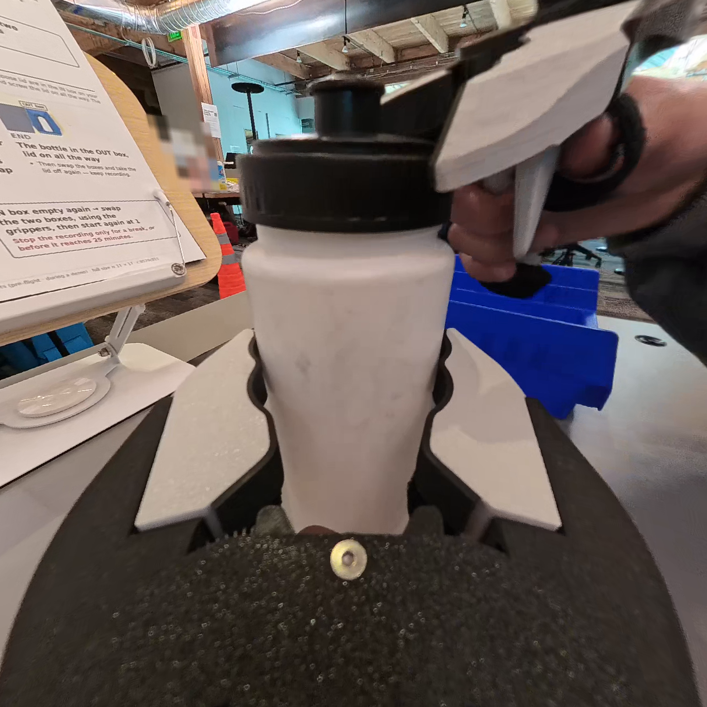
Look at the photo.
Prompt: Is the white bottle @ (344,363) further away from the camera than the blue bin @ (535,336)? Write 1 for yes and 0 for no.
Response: 0

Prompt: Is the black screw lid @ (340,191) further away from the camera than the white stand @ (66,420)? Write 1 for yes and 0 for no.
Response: 0

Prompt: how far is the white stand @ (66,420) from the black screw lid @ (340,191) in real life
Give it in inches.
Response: About 14.4 in.

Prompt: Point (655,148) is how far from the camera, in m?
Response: About 0.121 m.

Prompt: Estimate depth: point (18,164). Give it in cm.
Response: About 22.2 cm.

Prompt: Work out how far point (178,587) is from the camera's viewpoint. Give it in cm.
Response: About 4.6 cm.

